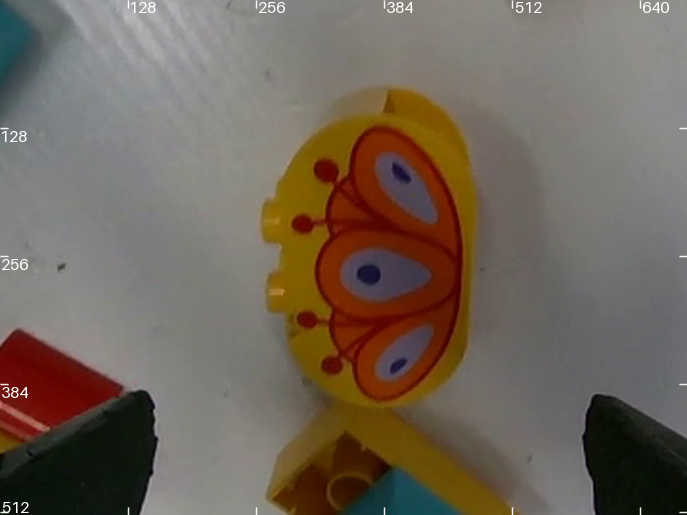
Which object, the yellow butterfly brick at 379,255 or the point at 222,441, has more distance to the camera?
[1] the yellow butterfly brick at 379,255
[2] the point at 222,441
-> [2]
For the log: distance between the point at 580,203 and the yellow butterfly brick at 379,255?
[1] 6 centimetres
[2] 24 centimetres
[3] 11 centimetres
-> [1]
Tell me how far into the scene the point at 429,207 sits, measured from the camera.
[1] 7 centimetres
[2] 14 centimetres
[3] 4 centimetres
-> [2]
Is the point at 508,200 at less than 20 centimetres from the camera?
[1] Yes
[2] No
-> [1]
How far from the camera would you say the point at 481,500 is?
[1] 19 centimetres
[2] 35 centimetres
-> [1]
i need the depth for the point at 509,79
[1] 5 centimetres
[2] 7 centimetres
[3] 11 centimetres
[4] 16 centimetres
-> [4]
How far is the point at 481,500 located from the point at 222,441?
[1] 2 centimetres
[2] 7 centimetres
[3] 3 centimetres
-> [2]
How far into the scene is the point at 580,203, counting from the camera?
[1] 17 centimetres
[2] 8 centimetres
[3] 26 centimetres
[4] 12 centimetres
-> [1]
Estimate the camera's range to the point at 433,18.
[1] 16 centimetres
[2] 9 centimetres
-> [1]
